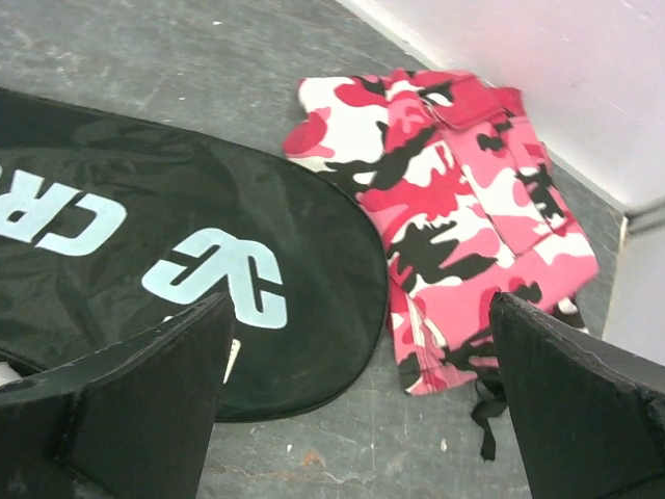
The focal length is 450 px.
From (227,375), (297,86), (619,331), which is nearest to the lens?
(227,375)

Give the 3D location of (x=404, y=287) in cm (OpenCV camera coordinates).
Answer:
(6.6, 3.4, 40.1)

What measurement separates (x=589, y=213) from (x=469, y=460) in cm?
34.7

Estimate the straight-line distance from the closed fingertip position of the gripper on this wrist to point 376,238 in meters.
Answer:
0.25

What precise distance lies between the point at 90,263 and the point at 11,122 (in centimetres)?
12.3

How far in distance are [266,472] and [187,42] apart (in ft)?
1.29

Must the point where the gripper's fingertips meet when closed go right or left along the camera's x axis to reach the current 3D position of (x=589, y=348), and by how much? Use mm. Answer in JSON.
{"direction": "right", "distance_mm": 45}

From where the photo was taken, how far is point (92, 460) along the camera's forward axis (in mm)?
76

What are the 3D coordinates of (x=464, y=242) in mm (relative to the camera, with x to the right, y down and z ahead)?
(131, -7, 435)

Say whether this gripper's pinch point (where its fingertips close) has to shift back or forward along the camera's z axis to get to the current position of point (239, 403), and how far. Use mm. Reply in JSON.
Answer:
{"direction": "forward", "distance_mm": 195}

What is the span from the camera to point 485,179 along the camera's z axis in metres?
0.47

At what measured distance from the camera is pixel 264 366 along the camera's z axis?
1.168 ft

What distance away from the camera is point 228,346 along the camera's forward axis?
145 millimetres

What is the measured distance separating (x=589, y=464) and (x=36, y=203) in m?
0.38

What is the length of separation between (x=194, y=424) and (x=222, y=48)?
421 mm

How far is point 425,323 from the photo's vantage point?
1.327 feet

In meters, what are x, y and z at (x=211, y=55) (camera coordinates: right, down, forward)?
(-0.117, -0.189, 0.446)

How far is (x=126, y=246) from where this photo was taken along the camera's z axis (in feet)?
1.15

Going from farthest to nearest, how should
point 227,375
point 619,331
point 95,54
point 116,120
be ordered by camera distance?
point 619,331
point 95,54
point 116,120
point 227,375

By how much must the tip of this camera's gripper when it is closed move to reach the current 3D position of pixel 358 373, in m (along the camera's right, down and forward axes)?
(0.013, 0.086, 0.225)

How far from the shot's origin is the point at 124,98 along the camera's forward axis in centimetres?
40.9

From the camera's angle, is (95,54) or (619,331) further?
(619,331)

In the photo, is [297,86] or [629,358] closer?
[629,358]

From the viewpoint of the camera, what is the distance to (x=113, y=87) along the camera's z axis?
40.8 cm

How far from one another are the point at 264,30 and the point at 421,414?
16.31 inches

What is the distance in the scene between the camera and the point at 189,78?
433mm

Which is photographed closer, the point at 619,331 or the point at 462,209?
the point at 462,209
